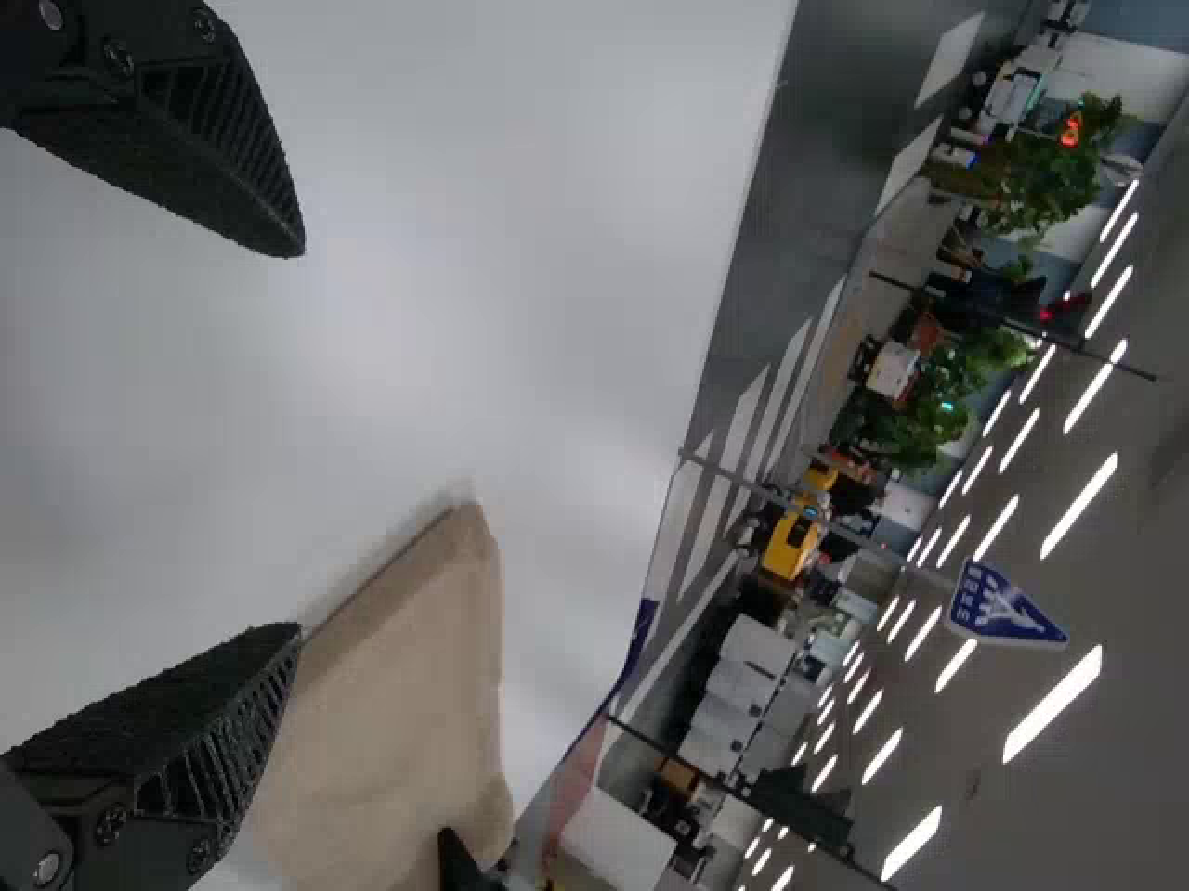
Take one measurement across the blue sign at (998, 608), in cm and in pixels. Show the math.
Physical size ≈ 49.7 cm
Edge pixels: (955, 594), (1061, 629)
Size in the image = √((1061 - 955)² + (629 - 594)²) = 112 px
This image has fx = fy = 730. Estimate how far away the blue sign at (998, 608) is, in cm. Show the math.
Depth = focal length · physical size / size in the image = 730 · 49.7 / 112 = 323.9 cm
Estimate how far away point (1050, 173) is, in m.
7.369
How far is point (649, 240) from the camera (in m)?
0.484
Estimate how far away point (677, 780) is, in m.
9.381
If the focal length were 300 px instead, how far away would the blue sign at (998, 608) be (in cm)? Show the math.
Depth = focal length · physical size / size in the image = 300 · 49.7 / 112 = 133.1 cm
